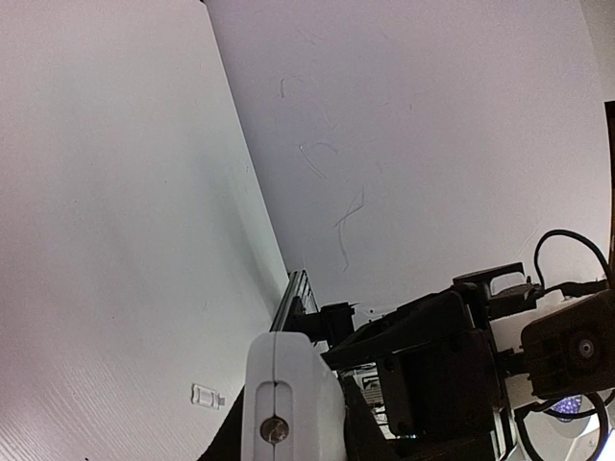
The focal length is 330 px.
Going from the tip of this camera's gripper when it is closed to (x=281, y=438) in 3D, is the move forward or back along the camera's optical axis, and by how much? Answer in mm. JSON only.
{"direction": "back", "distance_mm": 38}

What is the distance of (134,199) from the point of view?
0.312 m

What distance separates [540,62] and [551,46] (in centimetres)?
6.2

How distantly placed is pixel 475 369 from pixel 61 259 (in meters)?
0.280

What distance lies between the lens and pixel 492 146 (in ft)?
2.185

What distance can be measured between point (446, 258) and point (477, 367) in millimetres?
704

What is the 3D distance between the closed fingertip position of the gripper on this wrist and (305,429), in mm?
41

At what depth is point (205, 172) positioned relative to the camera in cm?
48.8

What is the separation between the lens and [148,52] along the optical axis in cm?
38.1

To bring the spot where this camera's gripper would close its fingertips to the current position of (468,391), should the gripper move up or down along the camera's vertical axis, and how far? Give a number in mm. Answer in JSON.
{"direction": "down", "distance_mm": 27}

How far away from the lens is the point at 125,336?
0.828 feet

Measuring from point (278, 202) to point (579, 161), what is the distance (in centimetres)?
81.1

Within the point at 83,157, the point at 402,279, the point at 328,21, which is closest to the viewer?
the point at 83,157

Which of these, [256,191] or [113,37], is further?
[256,191]

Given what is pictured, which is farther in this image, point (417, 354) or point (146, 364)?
point (146, 364)

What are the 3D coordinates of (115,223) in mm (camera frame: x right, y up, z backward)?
(-173, 2, -278)

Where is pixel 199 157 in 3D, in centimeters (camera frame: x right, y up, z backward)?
(-15.1, 10.3, -47.9)

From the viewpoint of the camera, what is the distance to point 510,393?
12.9 cm

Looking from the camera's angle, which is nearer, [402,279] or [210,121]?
[210,121]

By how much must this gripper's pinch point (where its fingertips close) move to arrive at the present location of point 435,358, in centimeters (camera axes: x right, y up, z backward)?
(7.1, -1.6, -5.6)

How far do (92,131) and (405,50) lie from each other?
0.646 meters

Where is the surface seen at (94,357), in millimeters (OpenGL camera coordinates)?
(-162, -105, -211)

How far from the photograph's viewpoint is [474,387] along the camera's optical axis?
0.126 m

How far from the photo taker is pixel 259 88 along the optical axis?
0.703 meters

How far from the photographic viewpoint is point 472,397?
0.126 meters

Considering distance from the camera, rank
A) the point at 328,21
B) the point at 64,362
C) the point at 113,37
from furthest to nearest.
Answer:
the point at 328,21
the point at 113,37
the point at 64,362

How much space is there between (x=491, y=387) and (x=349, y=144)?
2.142ft
